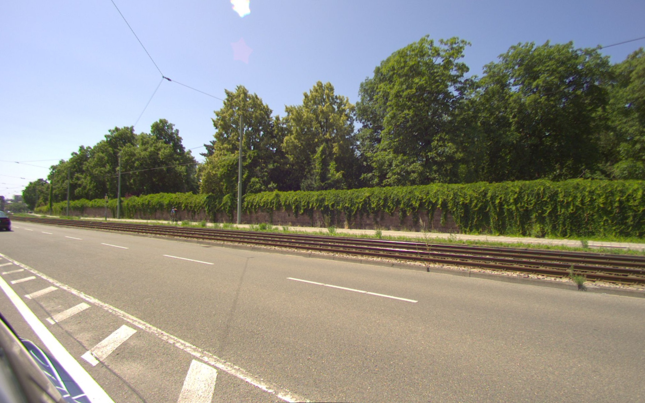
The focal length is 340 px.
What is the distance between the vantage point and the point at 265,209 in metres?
31.1

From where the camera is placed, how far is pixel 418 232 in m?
21.6

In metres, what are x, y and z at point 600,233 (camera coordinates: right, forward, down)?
(13.16, 15.58, 1.49)

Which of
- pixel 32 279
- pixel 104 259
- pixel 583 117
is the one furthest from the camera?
pixel 583 117

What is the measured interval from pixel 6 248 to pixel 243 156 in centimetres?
2357

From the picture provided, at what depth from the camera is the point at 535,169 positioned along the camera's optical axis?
2391 centimetres

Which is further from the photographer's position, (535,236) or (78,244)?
(535,236)

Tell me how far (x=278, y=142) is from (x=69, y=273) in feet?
103

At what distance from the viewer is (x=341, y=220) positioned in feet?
83.9

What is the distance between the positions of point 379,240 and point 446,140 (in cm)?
1031

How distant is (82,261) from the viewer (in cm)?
987

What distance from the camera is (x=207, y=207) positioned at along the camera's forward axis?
37.1m

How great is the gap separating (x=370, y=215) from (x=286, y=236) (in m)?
6.70

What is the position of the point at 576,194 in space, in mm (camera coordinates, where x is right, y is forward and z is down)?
(12490, 16185, -261)

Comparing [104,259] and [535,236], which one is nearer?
[104,259]

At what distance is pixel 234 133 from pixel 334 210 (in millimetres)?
18120

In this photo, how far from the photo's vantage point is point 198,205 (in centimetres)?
3821

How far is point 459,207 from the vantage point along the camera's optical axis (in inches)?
776

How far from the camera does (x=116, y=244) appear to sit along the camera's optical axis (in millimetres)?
15366

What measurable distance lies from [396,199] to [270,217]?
42.1 feet

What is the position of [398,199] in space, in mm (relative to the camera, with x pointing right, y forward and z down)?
(5384, 22189, -23)

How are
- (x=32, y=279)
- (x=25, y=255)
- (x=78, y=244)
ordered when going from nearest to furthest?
(x=32, y=279) < (x=25, y=255) < (x=78, y=244)
